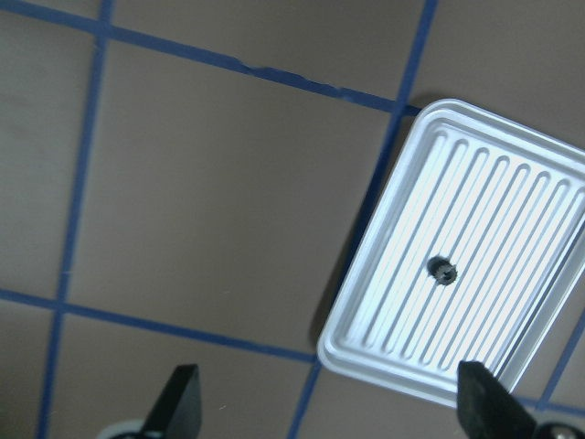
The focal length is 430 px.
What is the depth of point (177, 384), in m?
0.132
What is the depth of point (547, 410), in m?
0.430
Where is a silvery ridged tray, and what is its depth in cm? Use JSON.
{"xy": [384, 366], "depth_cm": 39.8}
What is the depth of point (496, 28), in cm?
33.0
